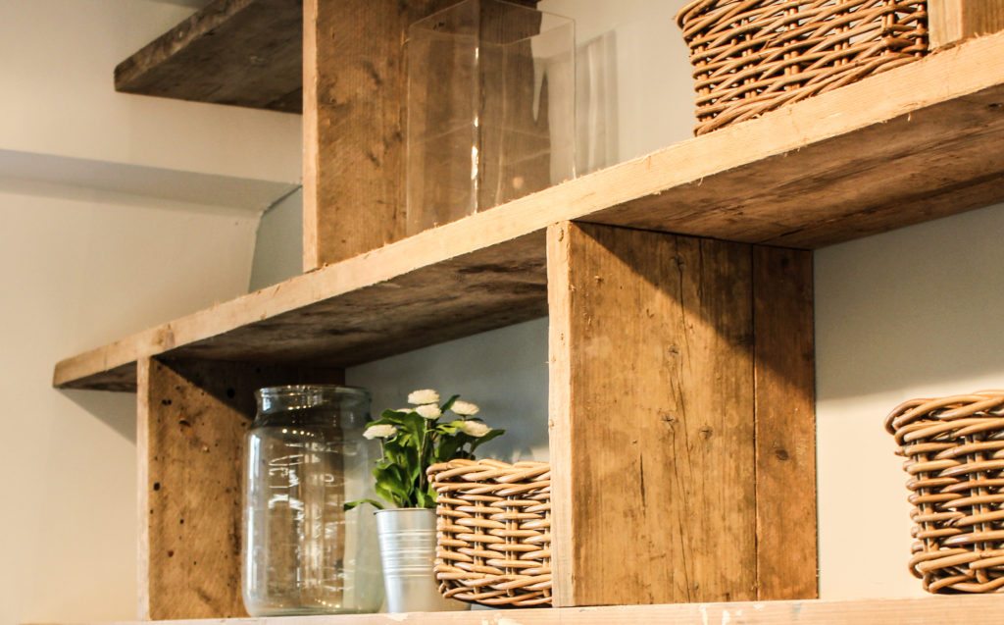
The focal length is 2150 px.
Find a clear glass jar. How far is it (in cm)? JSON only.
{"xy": [309, 504], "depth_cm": 241.9}
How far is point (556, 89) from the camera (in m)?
2.226
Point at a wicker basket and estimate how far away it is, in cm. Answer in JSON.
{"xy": [494, 532], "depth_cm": 192.3}
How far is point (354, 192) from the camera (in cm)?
226.0
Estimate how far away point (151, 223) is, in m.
2.889
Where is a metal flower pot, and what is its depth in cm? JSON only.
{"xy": [411, 560], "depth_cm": 215.9}
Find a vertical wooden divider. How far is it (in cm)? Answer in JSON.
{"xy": [674, 418], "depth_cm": 186.6}
